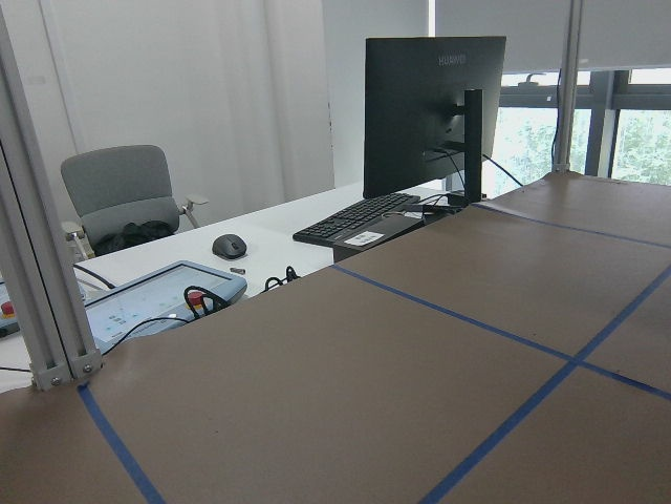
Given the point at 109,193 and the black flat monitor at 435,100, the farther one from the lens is the point at 109,193.
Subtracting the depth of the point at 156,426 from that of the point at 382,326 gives 5.7 inches.
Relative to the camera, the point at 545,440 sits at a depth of 16.3 inches.
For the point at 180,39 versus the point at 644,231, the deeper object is the point at 180,39.
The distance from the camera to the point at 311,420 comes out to 18.0 inches.
